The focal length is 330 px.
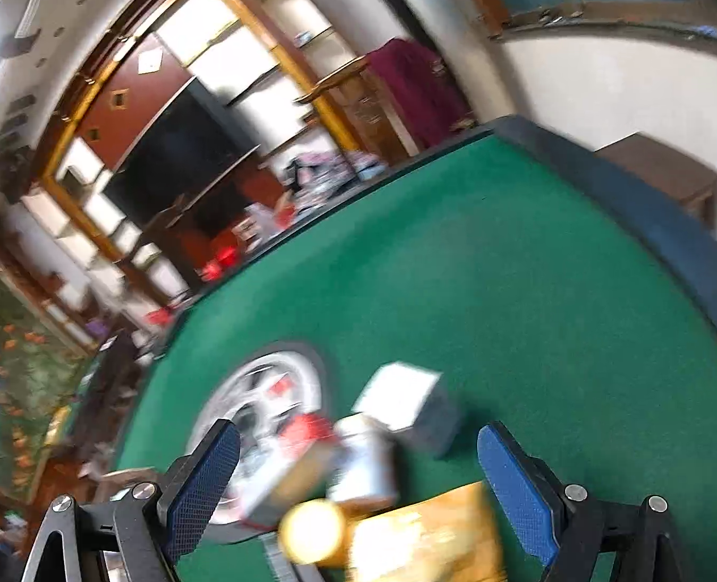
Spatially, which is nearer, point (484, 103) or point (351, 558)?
point (351, 558)

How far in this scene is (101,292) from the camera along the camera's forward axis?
2.688 meters

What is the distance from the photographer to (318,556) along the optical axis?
0.133m

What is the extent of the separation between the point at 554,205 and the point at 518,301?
0.130 metres

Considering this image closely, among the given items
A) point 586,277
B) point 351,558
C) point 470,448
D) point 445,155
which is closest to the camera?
point 351,558

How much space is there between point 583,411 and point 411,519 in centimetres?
11.2

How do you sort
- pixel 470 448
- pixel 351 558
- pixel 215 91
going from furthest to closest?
1. pixel 215 91
2. pixel 470 448
3. pixel 351 558

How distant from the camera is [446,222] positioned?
1.168ft

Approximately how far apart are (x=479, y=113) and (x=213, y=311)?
170.3 centimetres

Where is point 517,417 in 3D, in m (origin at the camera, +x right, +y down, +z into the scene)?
(0.094, 0.072, 0.165)

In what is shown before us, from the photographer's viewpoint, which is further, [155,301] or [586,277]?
[155,301]

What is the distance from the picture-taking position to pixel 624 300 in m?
0.169

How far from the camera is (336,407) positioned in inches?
9.97

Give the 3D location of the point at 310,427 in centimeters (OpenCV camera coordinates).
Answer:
(-2.8, 7.9, 17.8)

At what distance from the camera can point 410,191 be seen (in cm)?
46.8

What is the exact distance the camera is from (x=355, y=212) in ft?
1.724

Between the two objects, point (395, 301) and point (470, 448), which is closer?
point (470, 448)

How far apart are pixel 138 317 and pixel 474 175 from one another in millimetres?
3409

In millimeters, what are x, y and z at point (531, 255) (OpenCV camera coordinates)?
(146, -34, 250)

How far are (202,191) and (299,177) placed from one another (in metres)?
0.823

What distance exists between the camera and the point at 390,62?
2.843ft

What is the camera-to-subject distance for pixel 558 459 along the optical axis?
0.133 meters

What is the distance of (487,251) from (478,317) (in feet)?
0.257
